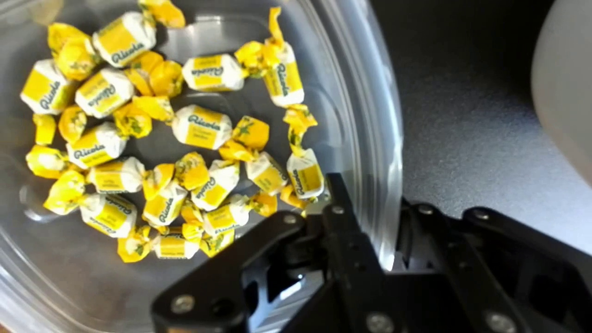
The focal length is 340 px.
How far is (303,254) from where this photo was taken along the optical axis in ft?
0.40

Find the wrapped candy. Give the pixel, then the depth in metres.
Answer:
[203, 125], 0.168 metres

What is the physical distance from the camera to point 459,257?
0.09m

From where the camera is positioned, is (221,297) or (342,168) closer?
(221,297)

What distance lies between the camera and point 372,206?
0.15 m

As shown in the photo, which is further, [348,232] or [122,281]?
[122,281]

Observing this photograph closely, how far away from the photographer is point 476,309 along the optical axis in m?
0.07

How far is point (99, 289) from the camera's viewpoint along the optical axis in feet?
0.68

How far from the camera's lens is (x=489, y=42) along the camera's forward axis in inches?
6.77

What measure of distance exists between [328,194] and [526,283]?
3.11 inches

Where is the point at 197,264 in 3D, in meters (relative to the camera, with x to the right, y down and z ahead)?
(-0.060, 0.058, 0.203)

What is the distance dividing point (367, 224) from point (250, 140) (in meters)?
0.07

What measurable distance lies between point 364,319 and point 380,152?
90mm

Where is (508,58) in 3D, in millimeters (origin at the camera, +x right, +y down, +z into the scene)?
(109, -57, 176)

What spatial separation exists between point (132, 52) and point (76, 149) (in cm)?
5.7

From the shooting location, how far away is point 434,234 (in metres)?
0.10

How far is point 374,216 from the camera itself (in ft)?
0.49
